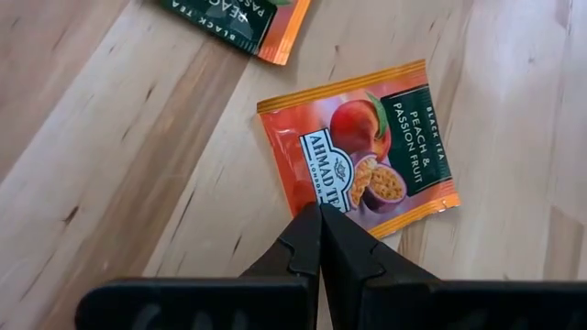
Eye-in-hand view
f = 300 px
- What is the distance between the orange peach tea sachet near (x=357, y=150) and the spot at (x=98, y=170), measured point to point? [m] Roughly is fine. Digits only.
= 0.07
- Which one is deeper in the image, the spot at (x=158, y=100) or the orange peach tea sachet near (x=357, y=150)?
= orange peach tea sachet near (x=357, y=150)
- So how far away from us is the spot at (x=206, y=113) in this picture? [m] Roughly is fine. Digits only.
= 0.08
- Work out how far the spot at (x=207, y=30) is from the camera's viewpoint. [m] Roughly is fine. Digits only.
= 0.08
